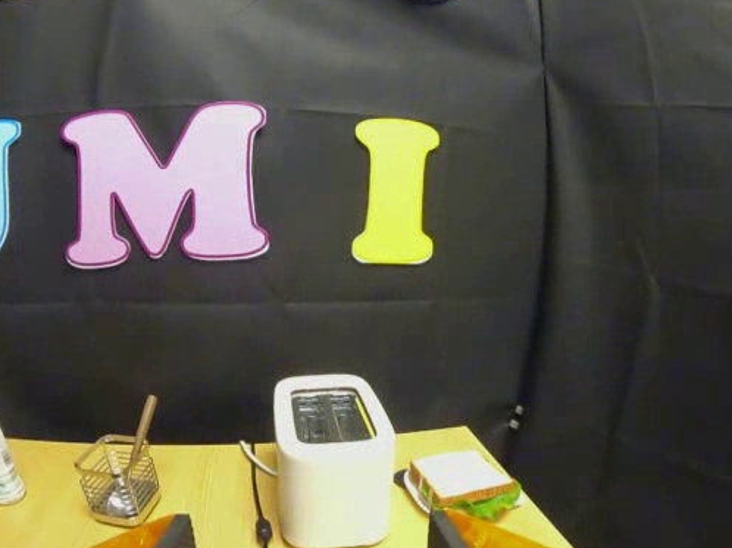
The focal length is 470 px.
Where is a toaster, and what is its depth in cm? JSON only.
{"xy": [329, 415], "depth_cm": 55.1}
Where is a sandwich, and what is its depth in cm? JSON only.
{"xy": [454, 481], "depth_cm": 54.1}
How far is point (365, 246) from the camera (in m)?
0.883
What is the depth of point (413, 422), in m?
0.986
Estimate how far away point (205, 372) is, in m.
0.878
